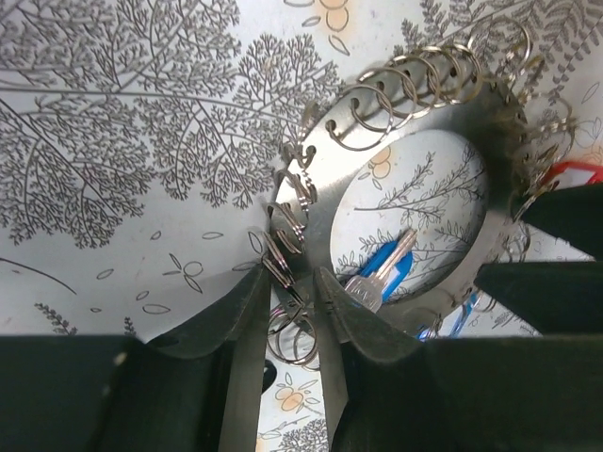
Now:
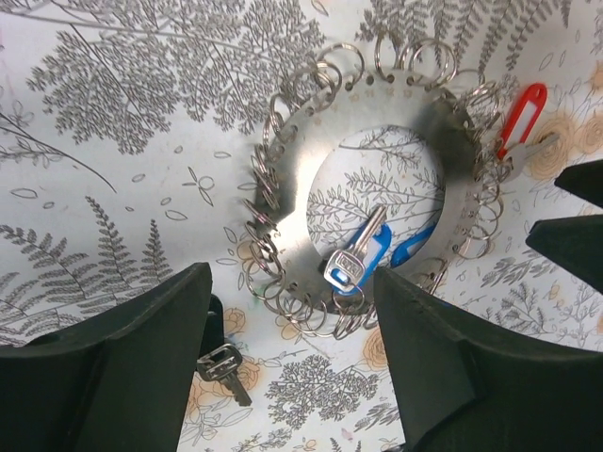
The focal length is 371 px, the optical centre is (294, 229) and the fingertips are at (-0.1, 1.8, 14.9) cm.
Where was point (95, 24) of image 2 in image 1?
[28, 88]
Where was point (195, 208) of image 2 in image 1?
[180, 298]
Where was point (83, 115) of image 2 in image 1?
[21, 208]
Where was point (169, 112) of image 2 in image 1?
[141, 192]
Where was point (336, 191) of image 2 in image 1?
[349, 258]
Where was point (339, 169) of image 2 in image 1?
[353, 234]
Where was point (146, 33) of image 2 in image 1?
[104, 95]
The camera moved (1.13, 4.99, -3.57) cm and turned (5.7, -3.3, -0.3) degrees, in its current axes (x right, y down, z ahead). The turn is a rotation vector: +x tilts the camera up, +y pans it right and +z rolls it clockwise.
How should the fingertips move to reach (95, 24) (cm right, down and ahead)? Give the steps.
Same point in image 1: (28, 88)
Lens distortion: small
Without the rotation = (28, 88) rotated by (-5.7, 3.3, 0.3) degrees = (67, 132)
Disparity in y = 132 - 24 = 108 px
Pixels from centre = 132 - 229 = -97 px
Depth = (focal length * move down - pixels from centre * move ahead) / disparity = (371 * 4.99 - (-97) * (-3.57)) / 108 = (1851.29 - 346.29) / 108 = 1505 / 108 = 13.9 cm
Right of the camera ≈ -7.6 cm
Down from the camera ≈ -7.8 cm
Offset = (right, down, depth) - fingertips = (-7.6, -7.8, 13.9) - (-0.1, 1.8, 14.9) = (-7.5, -9.6, -1.0) cm
Between the fingers? no
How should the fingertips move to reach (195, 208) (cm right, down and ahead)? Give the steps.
Same point in image 1: (180, 298)
Lens distortion: small
Without the rotation = (180, 298) rotated by (-5.7, 3.3, 0.3) degrees = (200, 335)
Disparity in y = 335 - 208 = 127 px
Pixels from centre = 335 - 229 = 106 px
Depth = (focal length * move down - pixels from centre * move ahead) / disparity = (371 * 4.99 - 106 * (-3.57)) / 127 = (1851.29 - (-378.42)) / 127 = 2229.71 / 127 = 17.6 cm
Right of the camera = (x - centre x) * depth / focal length = (195 - 294) * 17.6 / 371 = -4.7 cm
Down from the camera = (y - centre y) * depth / focal length = (208 - 229) * 17.6 / 371 = -1.0 cm
Offset = (right, down, depth) - fingertips = (-4.7, -1.0, 17.6) - (-0.1, 1.8, 14.9) = (-4.6, -2.8, 2.7) cm
Between the fingers? no
